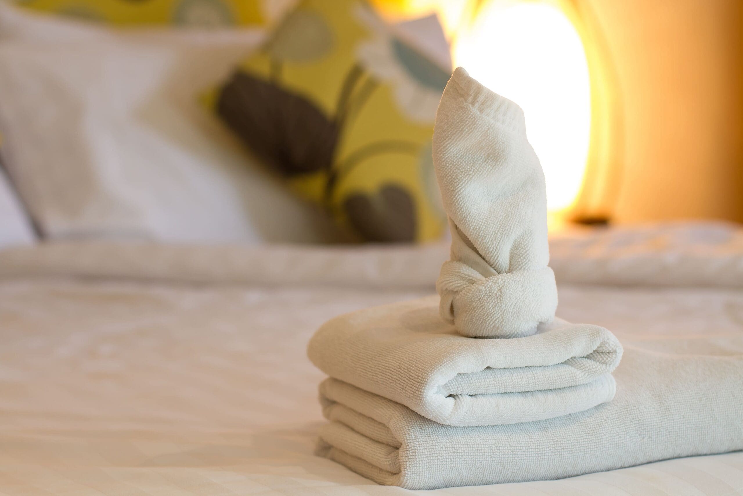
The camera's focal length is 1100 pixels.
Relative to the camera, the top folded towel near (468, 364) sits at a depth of 77 cm.
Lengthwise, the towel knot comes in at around 9 cm.
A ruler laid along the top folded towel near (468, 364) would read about 22 cm.
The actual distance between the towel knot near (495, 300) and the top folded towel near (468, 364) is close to 6 cm.
